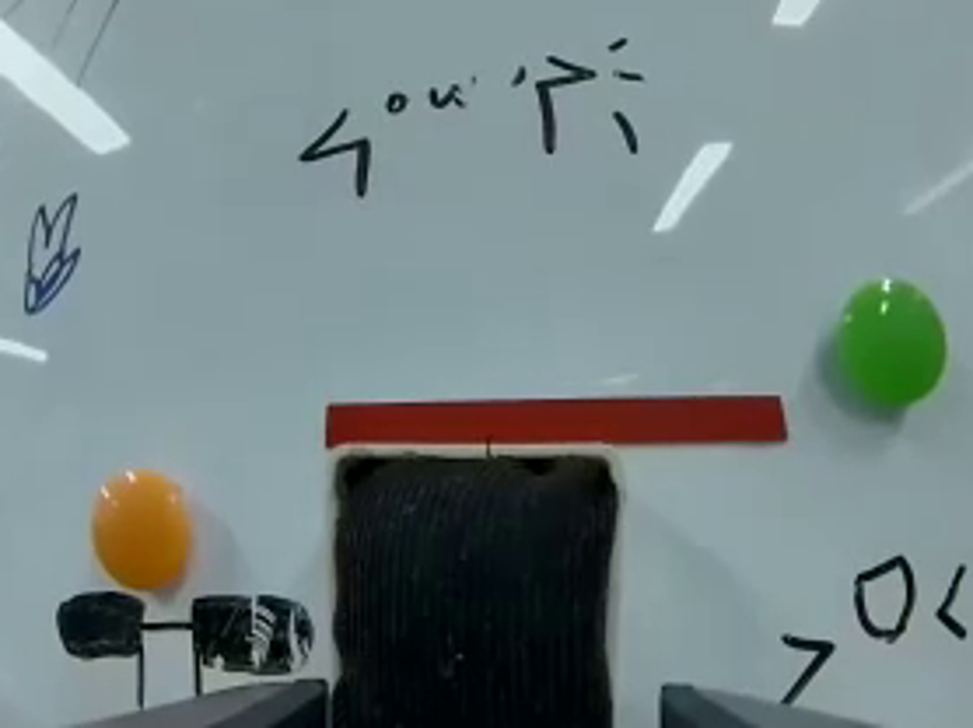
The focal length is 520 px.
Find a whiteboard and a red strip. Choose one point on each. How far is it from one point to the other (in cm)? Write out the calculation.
Whiteboard: pixel (516, 26), depth ≈ 12.5 cm
Red strip: pixel (537, 418), depth ≈ 11.6 cm
Gap across the image ≈ 10.9 cm
Depth gap = 12.5 − 11.6 = 0.9 cm
Straight-line distance = √(gap across the image² + depth gap²) = √(10.9² + 0.9²) = 10.9 cm
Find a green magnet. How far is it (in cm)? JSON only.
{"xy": [887, 330], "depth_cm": 10.3}
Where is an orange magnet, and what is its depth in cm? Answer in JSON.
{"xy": [141, 523], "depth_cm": 11.3}
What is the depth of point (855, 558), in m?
0.107
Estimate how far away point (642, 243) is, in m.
0.118
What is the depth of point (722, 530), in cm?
11.1
